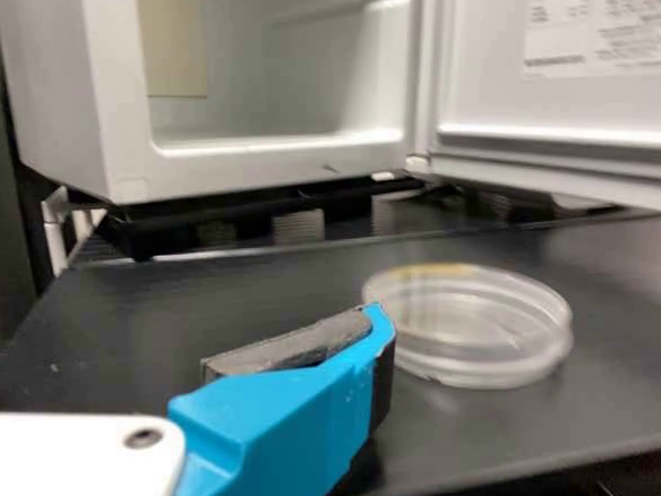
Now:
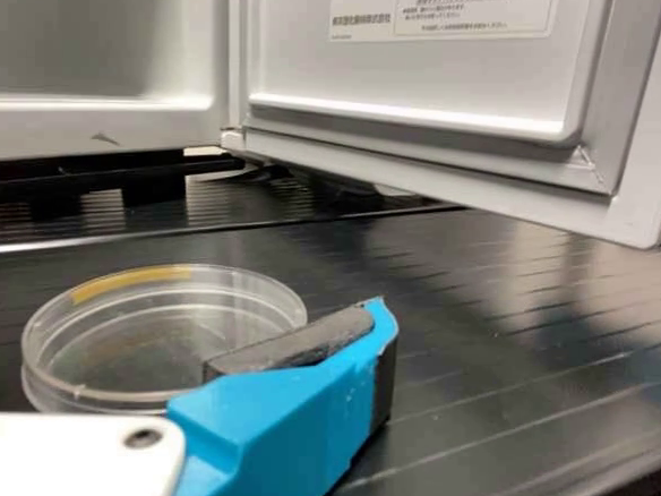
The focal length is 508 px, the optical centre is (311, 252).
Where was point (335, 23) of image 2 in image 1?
[527, 64]
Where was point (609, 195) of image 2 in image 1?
out of view
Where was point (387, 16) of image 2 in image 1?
[580, 57]
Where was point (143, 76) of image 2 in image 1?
[339, 117]
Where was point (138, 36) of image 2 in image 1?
[337, 86]
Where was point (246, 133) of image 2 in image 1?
[431, 158]
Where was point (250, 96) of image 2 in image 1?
[438, 128]
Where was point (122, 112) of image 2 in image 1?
[340, 147]
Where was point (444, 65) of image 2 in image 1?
[636, 94]
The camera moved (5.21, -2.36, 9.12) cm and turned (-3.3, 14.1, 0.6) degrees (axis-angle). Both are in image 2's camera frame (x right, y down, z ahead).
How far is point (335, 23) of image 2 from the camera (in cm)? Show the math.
In image 1: (527, 64)
Lens distortion: small
Corrected for the turn = (527, 64) rotated by (3.3, -14.1, -0.6) degrees = (392, 43)
Shift in x = 392 - 335 = 57 px
Pixels from centre = 392 - 311 = 81 px
Depth = (focal length · move right - pixels from centre · move ahead) / shift = (508 · 5.21 - 81 · 9.12) / 57 = (2646.68 - 738.72) / 57 = 1907.96 / 57 = 33.5 cm
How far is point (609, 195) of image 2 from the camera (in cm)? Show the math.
In image 1: out of view, so can't triangulate
Estimated depth ≈ 22.4 cm
